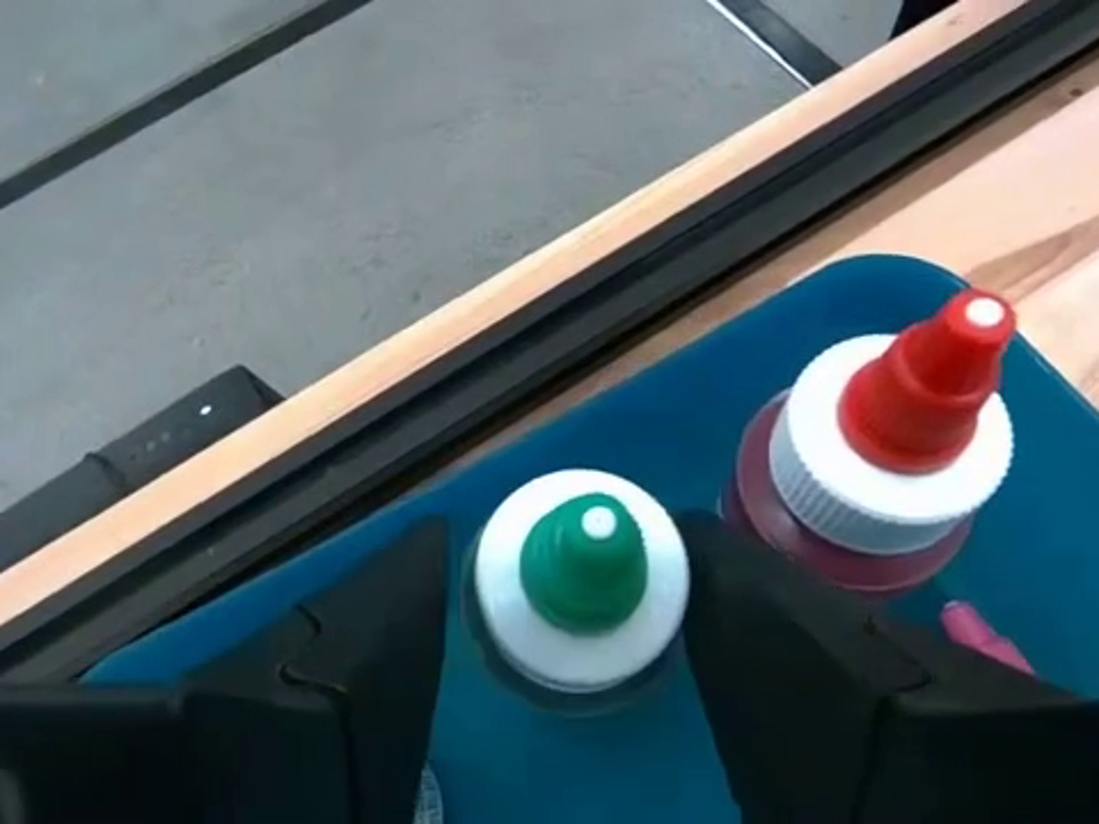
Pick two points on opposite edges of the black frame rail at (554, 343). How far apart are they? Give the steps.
True size ≈ 2.2 cm
Edge pixels: (531, 304), (575, 377)
Size in pixels = √((575 - 531)² + (377 - 304)²) = 85 px
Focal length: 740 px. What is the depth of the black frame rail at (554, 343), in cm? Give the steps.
Depth = focal length · true size / size in pixels = 740 · 2.2 / 85 = 19.2 cm
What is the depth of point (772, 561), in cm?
8.5
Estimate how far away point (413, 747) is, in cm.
8.3
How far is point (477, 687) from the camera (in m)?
0.173
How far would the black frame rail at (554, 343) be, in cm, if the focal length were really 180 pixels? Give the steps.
Depth = focal length · true size / size in pixels = 180 · 2.2 / 85 = 4.7 cm
